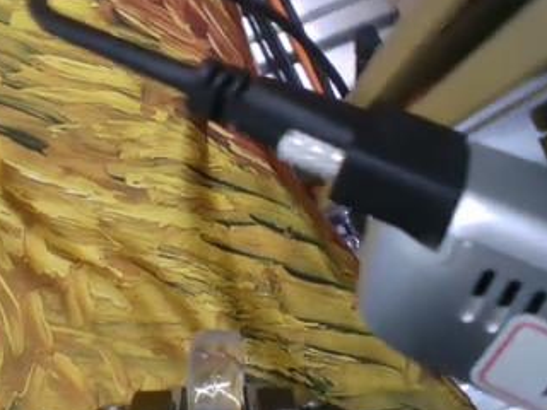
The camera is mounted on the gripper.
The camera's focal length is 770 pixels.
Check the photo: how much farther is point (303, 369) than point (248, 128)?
Approximately 14.2 inches
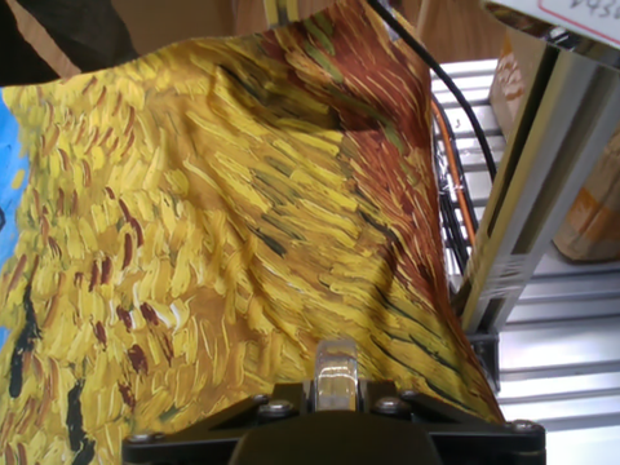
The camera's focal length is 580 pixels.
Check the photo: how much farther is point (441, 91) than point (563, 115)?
Approximately 15.2 inches
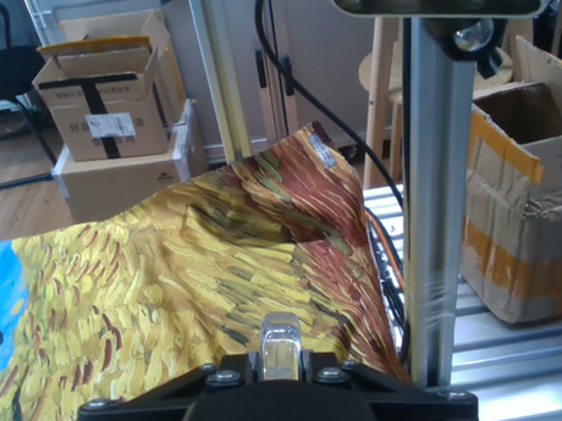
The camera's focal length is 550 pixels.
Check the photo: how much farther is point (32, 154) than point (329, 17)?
Approximately 28.0 inches
